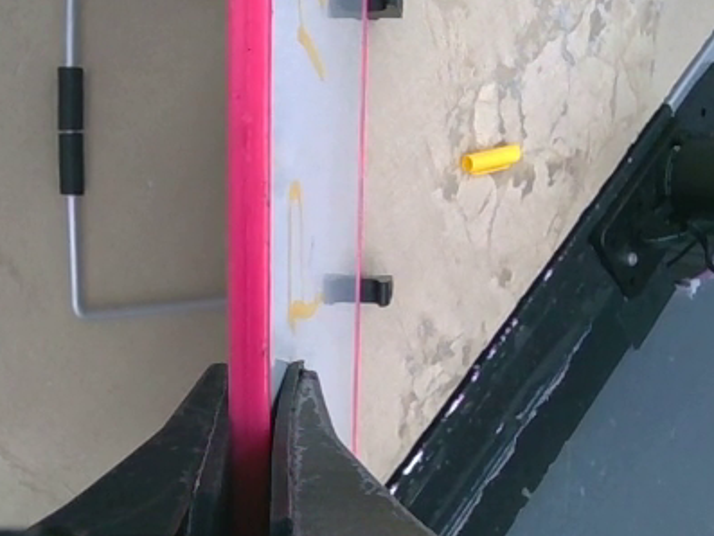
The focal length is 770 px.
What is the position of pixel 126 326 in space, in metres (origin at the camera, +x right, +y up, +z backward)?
(-0.107, -0.027, -0.351)

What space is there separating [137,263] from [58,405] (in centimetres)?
7.2

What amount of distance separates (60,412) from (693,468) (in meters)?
0.570

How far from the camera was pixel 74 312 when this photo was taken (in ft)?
1.096

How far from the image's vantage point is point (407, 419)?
0.475m

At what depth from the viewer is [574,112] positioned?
0.530 m

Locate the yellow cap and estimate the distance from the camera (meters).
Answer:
(491,159), 0.475 meters

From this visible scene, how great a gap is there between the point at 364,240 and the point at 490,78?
0.436 ft

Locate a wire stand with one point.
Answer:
[74,144]

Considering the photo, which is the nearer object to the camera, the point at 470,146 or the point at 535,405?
the point at 470,146

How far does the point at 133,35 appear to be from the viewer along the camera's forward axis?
1.092 feet

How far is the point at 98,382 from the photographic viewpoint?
34.6cm

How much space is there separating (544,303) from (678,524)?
301mm

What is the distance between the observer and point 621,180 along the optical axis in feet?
1.868

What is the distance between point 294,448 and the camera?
0.100 meters

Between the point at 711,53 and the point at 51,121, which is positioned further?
the point at 711,53

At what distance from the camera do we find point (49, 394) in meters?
0.333

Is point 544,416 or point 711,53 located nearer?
point 544,416

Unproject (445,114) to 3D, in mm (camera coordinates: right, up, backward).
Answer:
(50, 90, -457)
